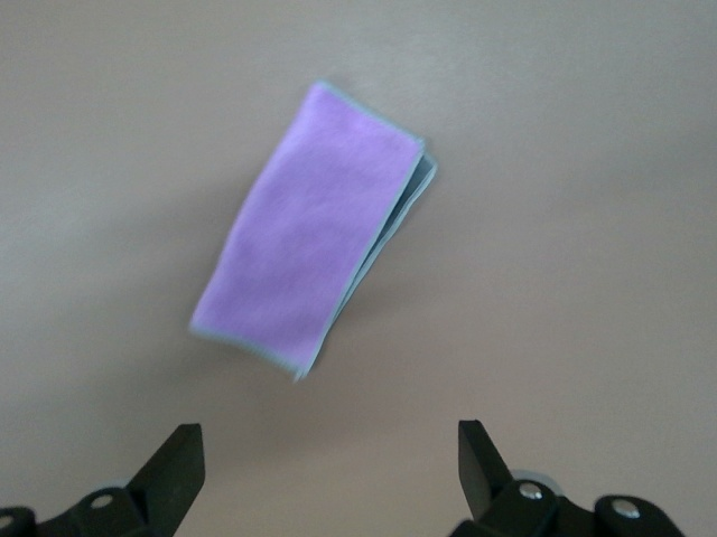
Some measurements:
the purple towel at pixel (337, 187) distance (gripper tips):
246 mm
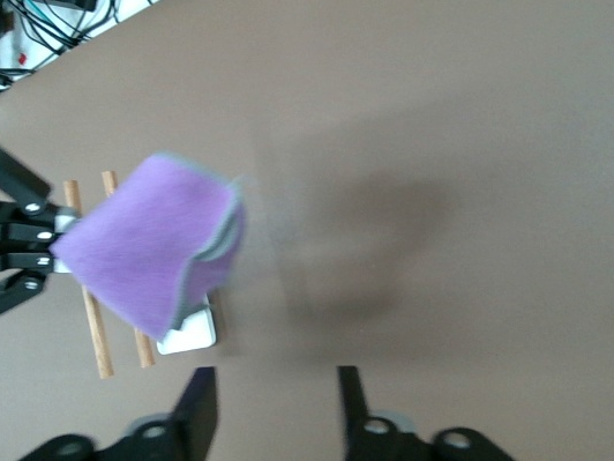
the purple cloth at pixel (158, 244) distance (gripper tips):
109 mm
